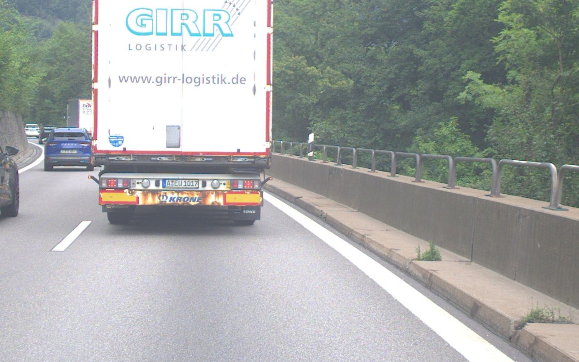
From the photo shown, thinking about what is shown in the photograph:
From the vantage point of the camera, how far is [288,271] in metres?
15.5

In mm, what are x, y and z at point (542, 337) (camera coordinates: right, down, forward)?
(1743, 1075, 9811)

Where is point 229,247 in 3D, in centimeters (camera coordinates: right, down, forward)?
(-81, 89, 1906)

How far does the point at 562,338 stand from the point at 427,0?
49836mm

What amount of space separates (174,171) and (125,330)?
12.3m

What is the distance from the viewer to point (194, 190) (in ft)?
64.5

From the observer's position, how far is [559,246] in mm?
12167

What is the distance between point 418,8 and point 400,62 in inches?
90.1

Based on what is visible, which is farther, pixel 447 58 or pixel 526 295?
pixel 447 58

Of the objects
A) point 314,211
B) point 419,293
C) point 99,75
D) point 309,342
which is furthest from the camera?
point 314,211

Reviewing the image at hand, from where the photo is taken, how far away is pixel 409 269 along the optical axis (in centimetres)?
1576

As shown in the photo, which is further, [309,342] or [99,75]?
[99,75]

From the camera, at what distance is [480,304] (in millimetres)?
11899

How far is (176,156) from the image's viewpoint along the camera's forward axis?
19.3 m

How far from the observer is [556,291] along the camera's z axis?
1213 centimetres

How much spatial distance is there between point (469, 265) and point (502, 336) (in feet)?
14.1

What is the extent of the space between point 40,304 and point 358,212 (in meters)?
13.1

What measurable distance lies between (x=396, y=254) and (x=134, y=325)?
20.9 ft

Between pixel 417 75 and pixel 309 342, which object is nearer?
pixel 309 342

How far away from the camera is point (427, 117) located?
56.7 m

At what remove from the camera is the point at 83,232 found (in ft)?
67.8

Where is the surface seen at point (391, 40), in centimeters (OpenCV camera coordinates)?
(439, -601, 6074)

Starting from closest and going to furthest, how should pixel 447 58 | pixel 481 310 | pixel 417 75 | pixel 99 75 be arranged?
pixel 481 310
pixel 99 75
pixel 447 58
pixel 417 75
